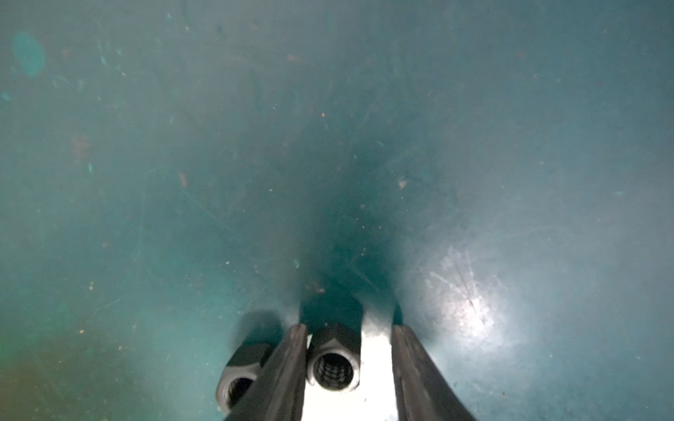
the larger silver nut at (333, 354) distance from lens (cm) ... 9.5
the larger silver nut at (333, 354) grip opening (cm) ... 1.9
